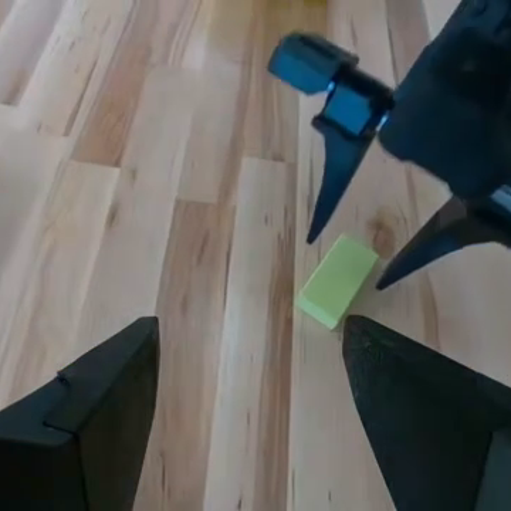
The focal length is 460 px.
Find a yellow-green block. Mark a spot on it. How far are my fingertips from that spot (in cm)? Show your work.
Where the fingertips would meet: pixel (258, 340), depth: about 11.0 cm
Yellow-green block: pixel (324, 298), depth: about 29.7 cm
Forward = object depth - fingertip depth = 29.7 - 11.0 = 18.7 cm
Right of the fingertips: about 6.0 cm
Down from the fingertips: about 0.6 cm
Distance = sqrt(forward^2 + right^2 + down^2) = sqrt(18.7^2 + 6.0^2 + 0.6^2) = 19.6 cm
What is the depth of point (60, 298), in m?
0.285
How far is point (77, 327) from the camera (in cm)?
27.7
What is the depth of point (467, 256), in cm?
33.5
